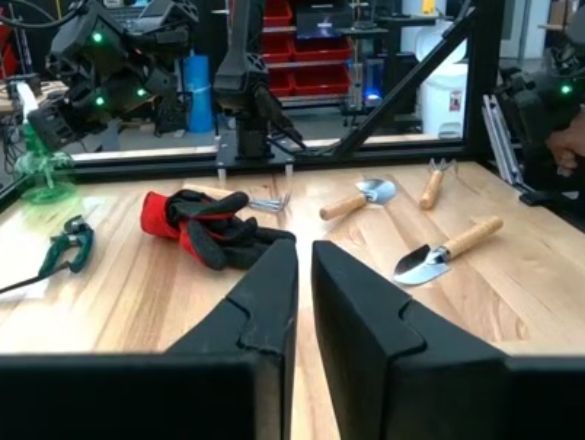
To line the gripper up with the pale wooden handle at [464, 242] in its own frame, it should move 196 mm to the right and 166 mm down.
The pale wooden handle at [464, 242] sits 424 mm from the gripper's fingertips.
